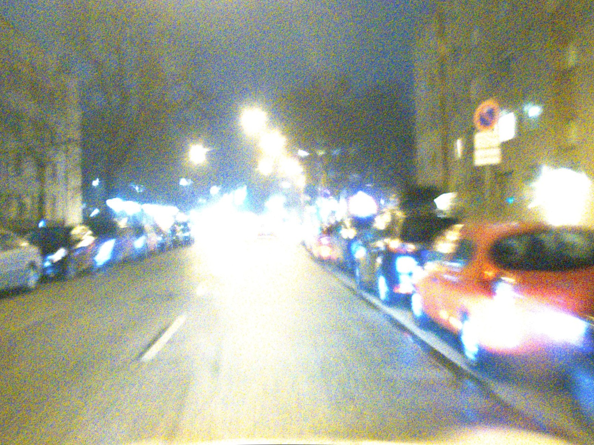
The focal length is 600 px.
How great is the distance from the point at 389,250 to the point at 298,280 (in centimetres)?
546

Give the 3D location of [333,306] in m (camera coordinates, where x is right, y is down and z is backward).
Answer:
(0.67, 1.45, -10.93)

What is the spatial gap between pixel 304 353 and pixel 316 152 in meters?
26.6

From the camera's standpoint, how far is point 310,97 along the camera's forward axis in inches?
2602

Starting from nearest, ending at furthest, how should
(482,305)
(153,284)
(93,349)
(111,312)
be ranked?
1. (482,305)
2. (93,349)
3. (111,312)
4. (153,284)

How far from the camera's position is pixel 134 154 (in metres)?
41.9

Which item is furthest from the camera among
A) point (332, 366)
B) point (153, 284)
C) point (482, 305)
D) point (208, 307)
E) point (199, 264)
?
point (199, 264)

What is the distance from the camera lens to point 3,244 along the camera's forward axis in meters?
11.8

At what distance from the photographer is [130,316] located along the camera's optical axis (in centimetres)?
953

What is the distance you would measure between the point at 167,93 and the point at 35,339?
34404 mm

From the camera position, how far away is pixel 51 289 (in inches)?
554

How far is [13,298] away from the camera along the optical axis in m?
11.9

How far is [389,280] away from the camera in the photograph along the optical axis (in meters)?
10.5

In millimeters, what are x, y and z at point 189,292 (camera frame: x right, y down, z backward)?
(-2305, 1424, -12807)

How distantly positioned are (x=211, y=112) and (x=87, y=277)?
22.7 metres

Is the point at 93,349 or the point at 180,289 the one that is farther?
the point at 180,289

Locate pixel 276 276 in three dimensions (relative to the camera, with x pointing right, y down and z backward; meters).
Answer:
(-0.57, 1.44, -16.80)

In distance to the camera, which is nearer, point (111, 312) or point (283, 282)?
point (111, 312)

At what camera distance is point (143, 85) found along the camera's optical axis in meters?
36.2

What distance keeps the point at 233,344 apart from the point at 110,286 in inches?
286

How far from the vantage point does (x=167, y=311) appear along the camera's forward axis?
1010cm

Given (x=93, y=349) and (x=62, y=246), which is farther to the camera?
(x=62, y=246)

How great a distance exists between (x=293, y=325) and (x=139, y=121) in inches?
1418
